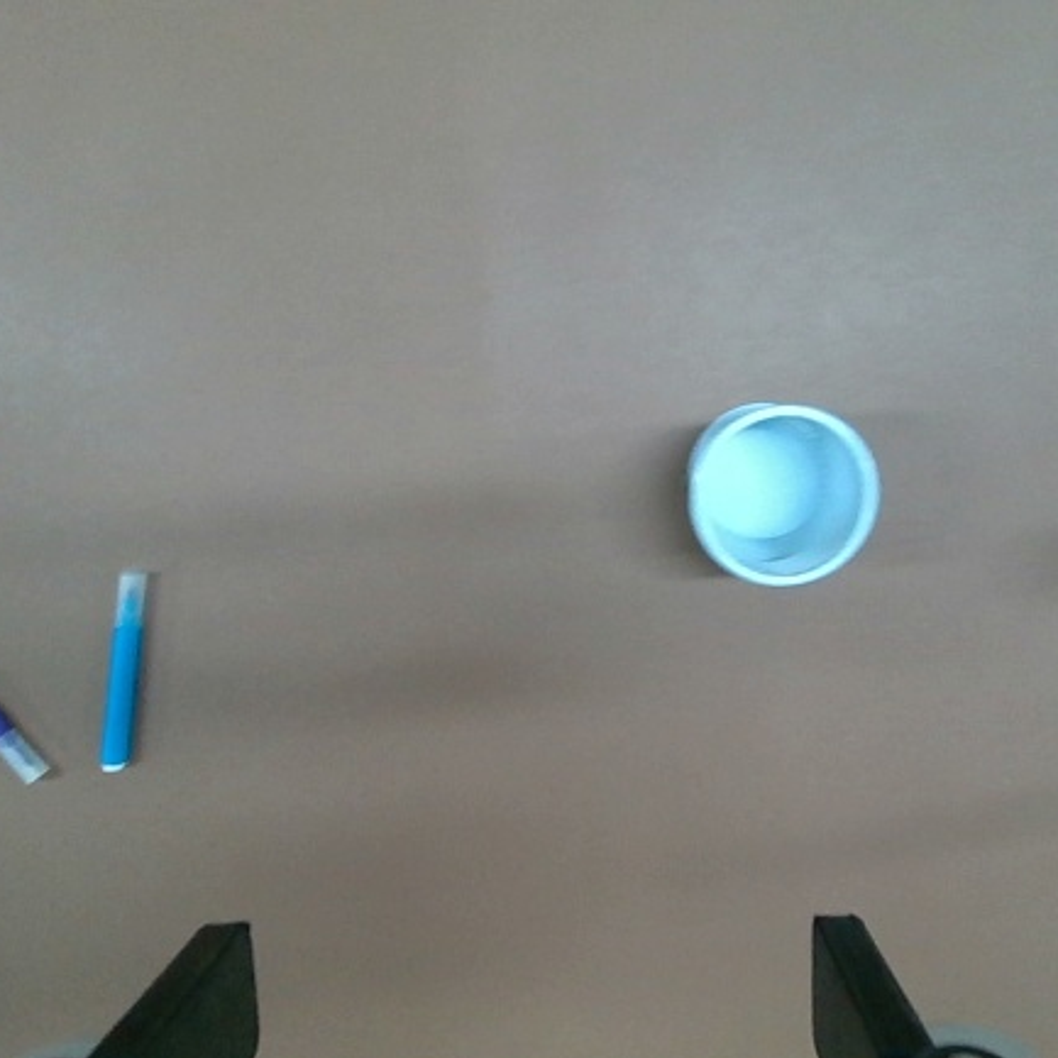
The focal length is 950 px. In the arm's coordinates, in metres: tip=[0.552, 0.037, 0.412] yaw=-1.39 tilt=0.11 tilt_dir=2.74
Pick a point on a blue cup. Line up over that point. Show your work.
Blue cup: pixel (783, 477)
Spot straight below the gripper: (612, 548)
Offset right in the picture ≈ 0.100 m
Offset up in the picture ≈ 0.042 m
Picture right, in the arm's axes = (cos(yaw), sin(yaw)) = (cos(-1.39), sin(-1.39)) = (0.180, -0.984)
Picture up, in the arm's axes = (-sin(yaw), cos(yaw)) = (0.984, 0.180)
Move = offset right × picture right + offset up × picture up = 0.100 × (0.180, -0.984) + 0.042 × (0.984, 0.180) = (0.059, -0.091) m
New position = tip + move = (0.552, 0.037) + (0.059, -0.091) = (0.611, -0.054) m
Distance to move = √(0.059² + (-0.091)²) = 0.108 m
Already lined up (within 0.02 m)? 0.108 ≥ 0.02, so no
